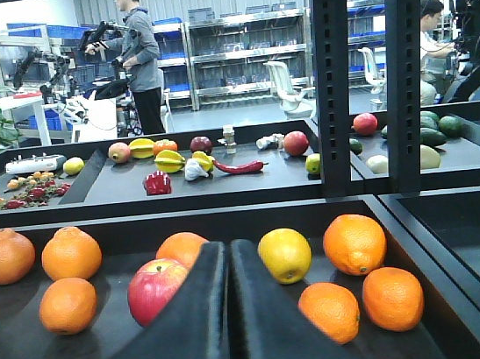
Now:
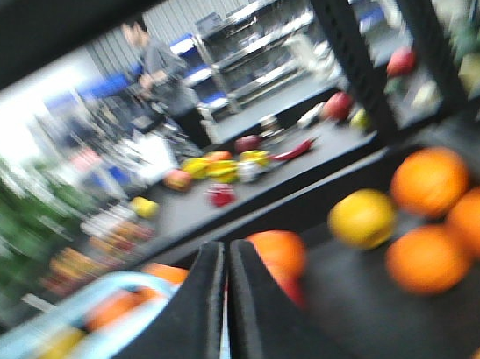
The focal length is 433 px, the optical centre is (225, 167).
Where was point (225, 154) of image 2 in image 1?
[172, 144]
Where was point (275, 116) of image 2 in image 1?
[233, 129]
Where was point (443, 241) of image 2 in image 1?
[353, 299]
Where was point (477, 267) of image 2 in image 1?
[371, 335]
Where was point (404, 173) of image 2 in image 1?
[337, 226]
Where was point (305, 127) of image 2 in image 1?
[258, 149]
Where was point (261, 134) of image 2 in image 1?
[219, 140]
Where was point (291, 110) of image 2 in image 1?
[251, 128]
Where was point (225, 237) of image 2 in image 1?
[147, 225]
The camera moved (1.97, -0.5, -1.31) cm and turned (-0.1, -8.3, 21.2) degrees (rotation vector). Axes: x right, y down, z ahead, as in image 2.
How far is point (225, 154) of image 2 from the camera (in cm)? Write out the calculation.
In image 1: (172, 144)
Lens distortion: small
Without the rotation = (172, 144) rotated by (0.1, 8.3, -21.2) degrees = (229, 153)
Parallax in x = 229 − 225 = 4 px, too small to triangulate
Depth by eye ≈ 155.5 cm
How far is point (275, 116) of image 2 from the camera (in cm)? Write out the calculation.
In image 1: (233, 129)
Lens distortion: small
Without the rotation = (233, 129) rotated by (0.1, 8.3, -21.2) degrees = (280, 116)
Parallax in x = 280 − 275 = 5 px, too small to triangulate
Depth by eye ≈ 159.4 cm
